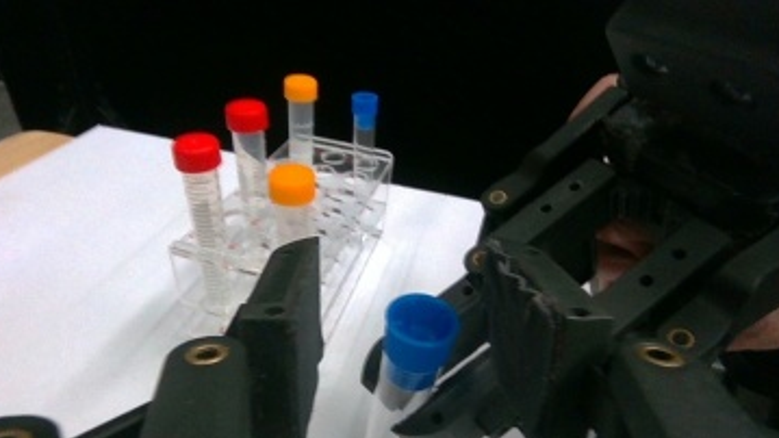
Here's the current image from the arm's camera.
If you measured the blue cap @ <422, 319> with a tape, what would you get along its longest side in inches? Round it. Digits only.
1

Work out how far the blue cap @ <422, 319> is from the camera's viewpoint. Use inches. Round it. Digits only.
4

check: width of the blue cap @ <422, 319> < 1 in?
Yes

